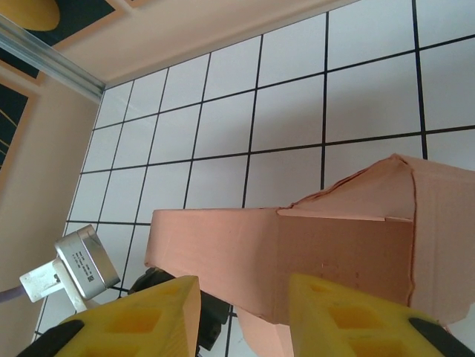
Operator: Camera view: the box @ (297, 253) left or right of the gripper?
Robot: right
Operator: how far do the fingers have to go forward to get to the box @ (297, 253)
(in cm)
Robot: 1.5 centimetres
